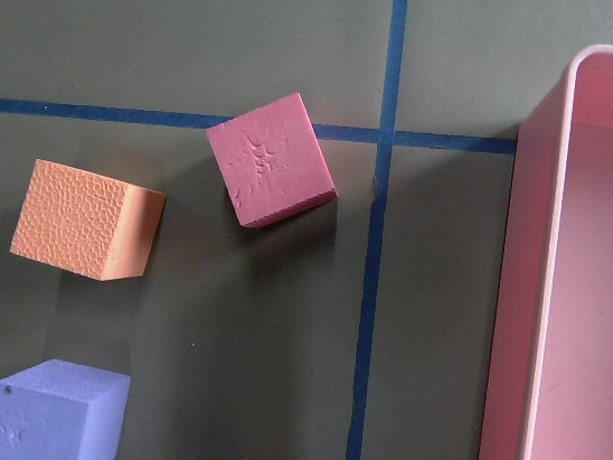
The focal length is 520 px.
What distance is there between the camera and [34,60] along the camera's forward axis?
381 millimetres

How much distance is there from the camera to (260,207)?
0.996ft

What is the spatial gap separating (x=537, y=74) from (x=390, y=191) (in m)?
0.126

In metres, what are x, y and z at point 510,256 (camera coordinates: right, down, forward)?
(0.129, 0.017, 0.324)

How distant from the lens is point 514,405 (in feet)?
0.894

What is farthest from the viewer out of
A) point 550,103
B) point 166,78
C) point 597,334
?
point 166,78

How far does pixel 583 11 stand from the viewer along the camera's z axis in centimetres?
34.4

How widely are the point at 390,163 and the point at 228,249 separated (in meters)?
0.127

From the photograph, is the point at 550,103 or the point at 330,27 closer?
the point at 550,103

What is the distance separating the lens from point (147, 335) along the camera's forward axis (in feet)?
1.208

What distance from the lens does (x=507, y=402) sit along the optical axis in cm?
28.7

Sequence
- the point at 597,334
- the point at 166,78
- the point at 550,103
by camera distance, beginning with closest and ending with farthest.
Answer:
the point at 550,103, the point at 597,334, the point at 166,78

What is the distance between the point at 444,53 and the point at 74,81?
0.862 feet

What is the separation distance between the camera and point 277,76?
14.29 inches

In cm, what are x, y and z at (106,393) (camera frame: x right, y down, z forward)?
(-12.8, 10.5, 33.4)

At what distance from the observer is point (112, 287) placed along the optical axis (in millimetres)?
371

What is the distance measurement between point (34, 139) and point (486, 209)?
32.4cm

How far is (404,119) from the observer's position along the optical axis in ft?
1.161

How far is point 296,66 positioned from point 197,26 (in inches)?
3.03

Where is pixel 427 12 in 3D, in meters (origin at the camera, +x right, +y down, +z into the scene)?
(0.083, -0.149, 0.354)

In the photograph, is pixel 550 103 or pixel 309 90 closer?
pixel 550 103

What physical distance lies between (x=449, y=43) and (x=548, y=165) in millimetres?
133
